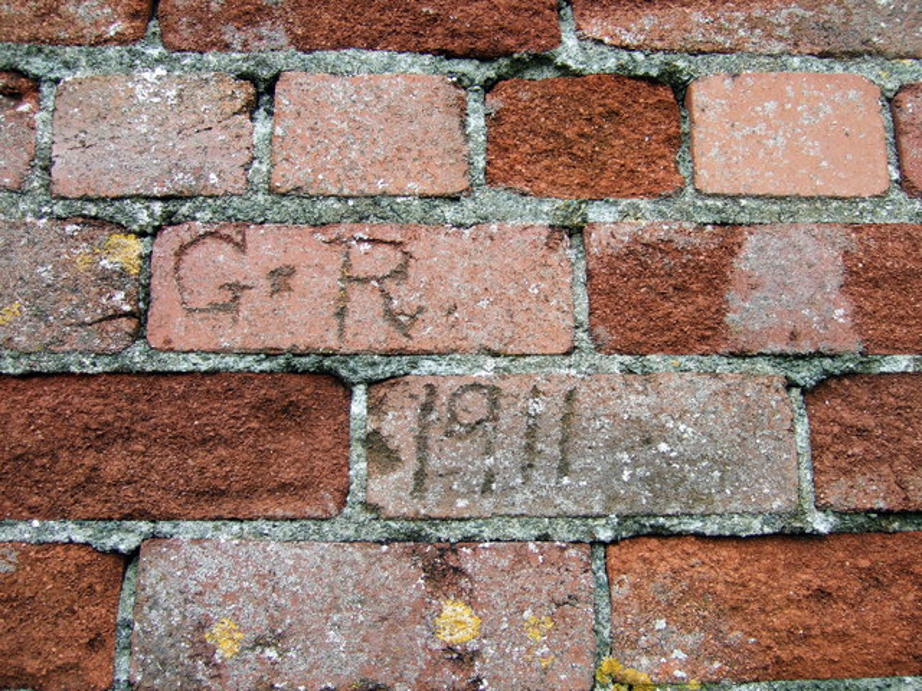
[INFO] distance camera to the brick seen at (581, 446): 53 centimeters
[INFO] the dark red brick seen at (584, 137) observed depth: 55 centimeters
[INFO] point (327, 101) depth (from camera): 55 centimeters
[INFO] point (591, 419) depth estimate: 53 centimeters
[INFO] camera range to point (700, 491): 53 centimeters
[INFO] range to point (464, 17): 56 centimeters
[INFO] spatial distance point (327, 101) to the dark red brick seen at (584, 137): 14 centimeters
